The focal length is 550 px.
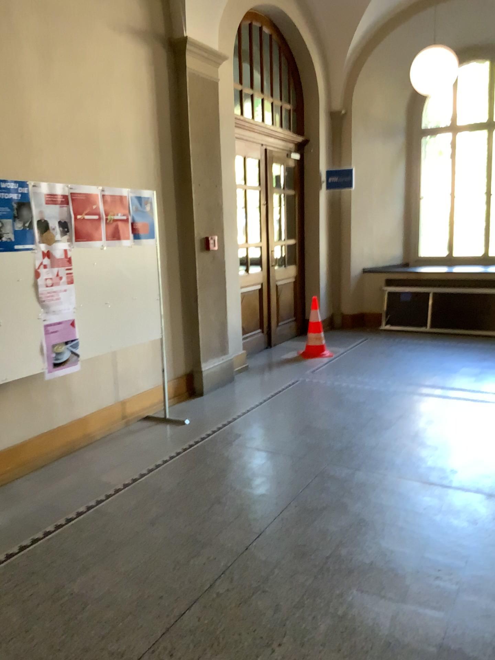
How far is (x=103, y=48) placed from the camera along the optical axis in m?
4.22

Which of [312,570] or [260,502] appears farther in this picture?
[260,502]

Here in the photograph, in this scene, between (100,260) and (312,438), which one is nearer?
(100,260)

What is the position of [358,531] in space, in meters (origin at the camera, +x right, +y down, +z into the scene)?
(0.60, 1.11, 2.94)

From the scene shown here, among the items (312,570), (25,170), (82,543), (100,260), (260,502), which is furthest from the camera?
(100,260)

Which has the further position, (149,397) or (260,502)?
(149,397)

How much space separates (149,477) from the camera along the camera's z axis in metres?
3.68

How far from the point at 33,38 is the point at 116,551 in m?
3.26

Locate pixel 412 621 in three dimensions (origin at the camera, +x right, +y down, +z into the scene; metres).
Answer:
(0.68, 1.23, 2.27)

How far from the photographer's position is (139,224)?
4.36 m

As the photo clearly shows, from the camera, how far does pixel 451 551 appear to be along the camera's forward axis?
2.74 metres

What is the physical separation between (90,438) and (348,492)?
2.08 m

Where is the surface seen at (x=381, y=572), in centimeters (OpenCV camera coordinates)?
(63, 117, 258)

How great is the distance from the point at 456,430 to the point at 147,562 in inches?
106

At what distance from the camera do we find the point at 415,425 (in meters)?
4.48

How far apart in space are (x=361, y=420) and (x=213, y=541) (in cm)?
209

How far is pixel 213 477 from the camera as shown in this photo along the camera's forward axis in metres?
3.66

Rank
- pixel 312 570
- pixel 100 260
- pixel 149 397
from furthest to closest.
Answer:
pixel 149 397, pixel 100 260, pixel 312 570

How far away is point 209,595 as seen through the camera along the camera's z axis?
245 cm

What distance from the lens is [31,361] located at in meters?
3.51

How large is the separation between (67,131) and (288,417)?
284 cm

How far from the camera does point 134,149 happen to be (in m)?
4.64

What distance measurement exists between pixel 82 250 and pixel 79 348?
68 cm
